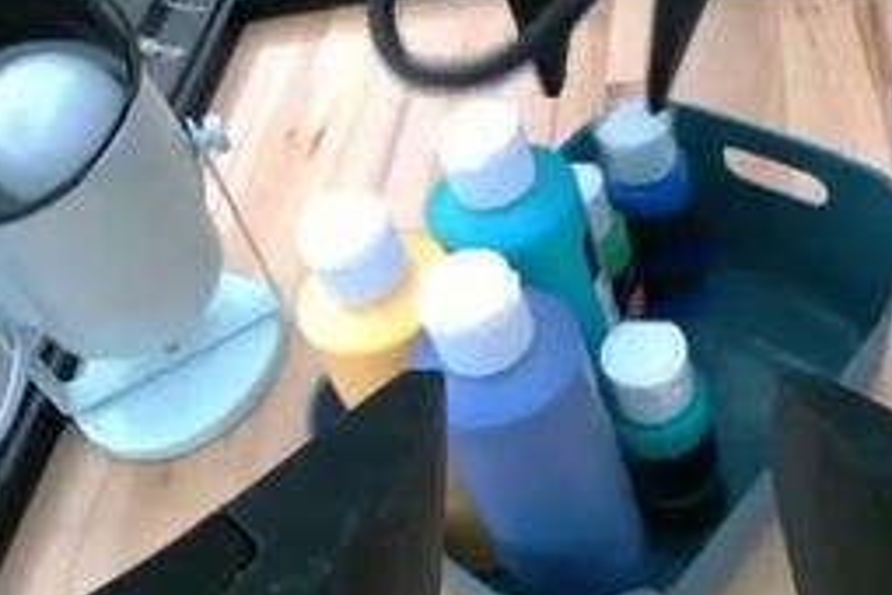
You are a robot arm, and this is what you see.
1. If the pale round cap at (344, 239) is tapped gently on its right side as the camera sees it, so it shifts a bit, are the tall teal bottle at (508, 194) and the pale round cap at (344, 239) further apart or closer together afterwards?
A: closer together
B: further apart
B
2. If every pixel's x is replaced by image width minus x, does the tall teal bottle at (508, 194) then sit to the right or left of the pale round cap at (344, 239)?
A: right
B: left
B
